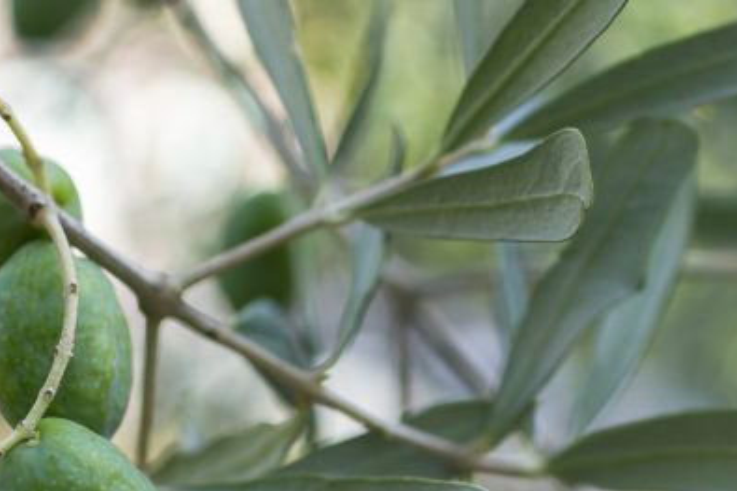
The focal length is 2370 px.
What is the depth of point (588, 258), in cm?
27.2
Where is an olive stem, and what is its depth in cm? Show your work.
Position in the image: (325, 215)
Opposite edges: (180, 282), (489, 140)
Size in pixels = √((489 - 180)² + (282 - 140)²) = 340 px
Real size ≈ 3.7 cm
Distance = focal length · real size / size in pixels = 2370 · 3.7 / 340 = 25.8 cm
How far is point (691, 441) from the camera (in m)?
0.26
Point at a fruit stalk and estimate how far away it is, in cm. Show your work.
Position in the image: (62, 336)
Opposite edges: (27, 439), (55, 206)
Size in pixels = √((55 - 27)² + (439 - 206)²) = 235 px
Real size ≈ 2.2 cm
Distance = focal length · real size / size in pixels = 2370 · 2.2 / 235 = 22.2 cm
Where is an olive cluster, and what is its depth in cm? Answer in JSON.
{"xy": [69, 448], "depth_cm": 22.4}
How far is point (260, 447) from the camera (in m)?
0.27
